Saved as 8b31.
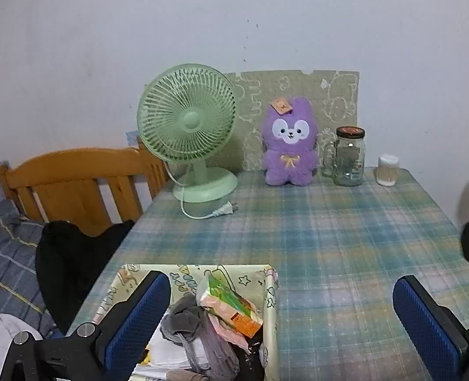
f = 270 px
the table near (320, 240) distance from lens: 47 centimetres
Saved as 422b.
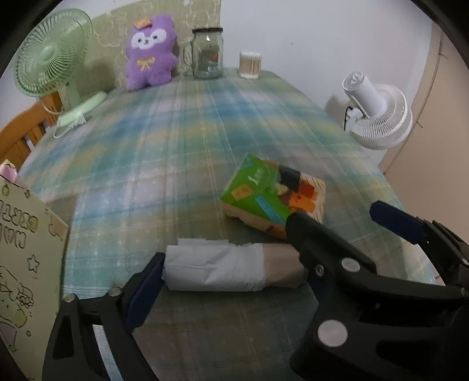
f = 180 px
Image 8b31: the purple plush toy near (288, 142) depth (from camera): 63 centimetres
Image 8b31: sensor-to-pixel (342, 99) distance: 65 centimetres
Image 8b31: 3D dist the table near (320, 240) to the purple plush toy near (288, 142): 27 centimetres
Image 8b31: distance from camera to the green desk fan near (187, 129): 53 centimetres
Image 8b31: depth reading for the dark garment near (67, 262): 74 centimetres
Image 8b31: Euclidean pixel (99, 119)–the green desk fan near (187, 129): 44 centimetres
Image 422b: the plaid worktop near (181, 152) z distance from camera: 18 centimetres
